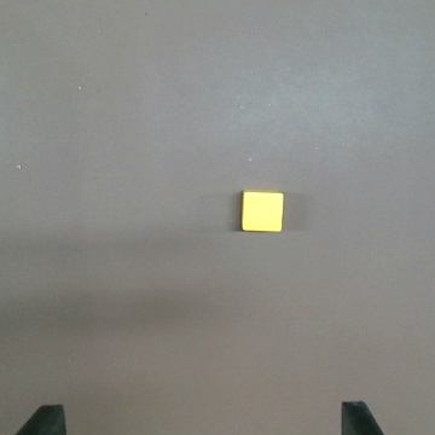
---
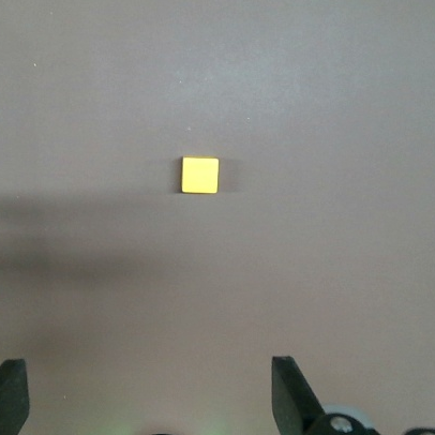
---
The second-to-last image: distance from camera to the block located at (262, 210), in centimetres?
61.5cm
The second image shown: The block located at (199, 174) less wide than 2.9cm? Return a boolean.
false
